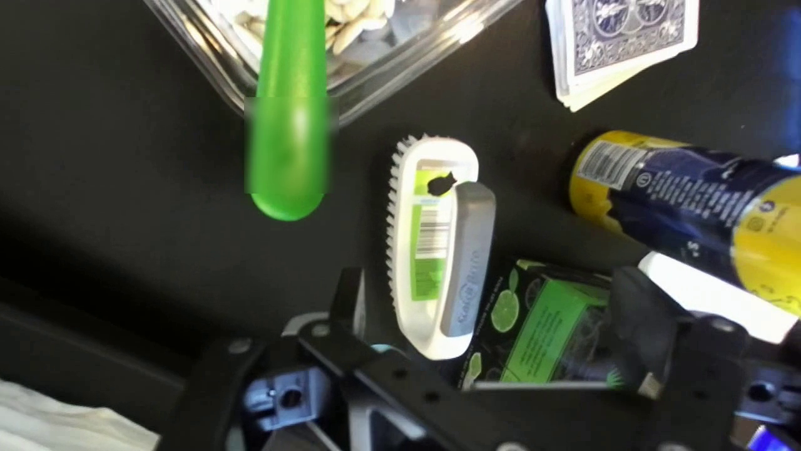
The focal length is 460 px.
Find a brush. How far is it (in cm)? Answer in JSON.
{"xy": [432, 250], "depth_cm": 22.3}
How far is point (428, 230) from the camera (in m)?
0.22
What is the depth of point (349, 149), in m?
0.22
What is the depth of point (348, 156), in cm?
22.5
